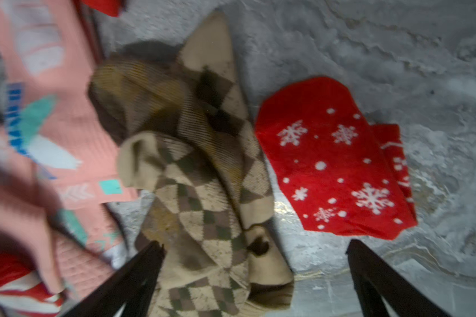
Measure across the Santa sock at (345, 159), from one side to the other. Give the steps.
True size ~ 9.6 cm
Edge pixels: (281, 189), (399, 136)
Size in the image = sqrt((399 - 281)**2 + (189 - 136)**2) = 129 px
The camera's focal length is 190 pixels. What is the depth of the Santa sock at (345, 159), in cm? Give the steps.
Distance = focal length * true size / size in the image = 190 * 9.6 / 129 = 14.1 cm
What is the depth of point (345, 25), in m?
0.149
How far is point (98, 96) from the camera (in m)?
0.158
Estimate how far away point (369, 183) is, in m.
0.142
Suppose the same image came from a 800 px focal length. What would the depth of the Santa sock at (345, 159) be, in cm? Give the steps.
Distance = focal length * true size / size in the image = 800 * 9.6 / 129 = 59.5 cm
